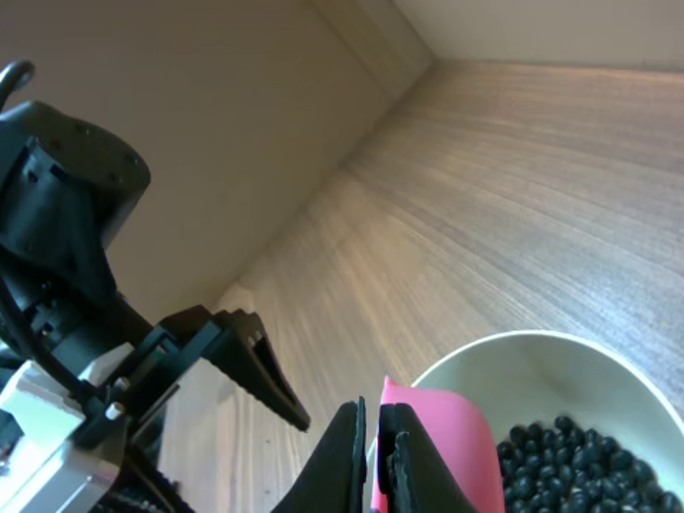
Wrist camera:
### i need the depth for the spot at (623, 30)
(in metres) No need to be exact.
0.41 metres.

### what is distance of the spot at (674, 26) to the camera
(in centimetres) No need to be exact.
35 centimetres.

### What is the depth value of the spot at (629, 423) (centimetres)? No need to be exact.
21 centimetres.

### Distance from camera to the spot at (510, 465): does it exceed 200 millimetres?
Yes.

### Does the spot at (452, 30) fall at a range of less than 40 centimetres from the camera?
No.

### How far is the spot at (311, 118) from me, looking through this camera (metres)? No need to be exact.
0.84 metres.

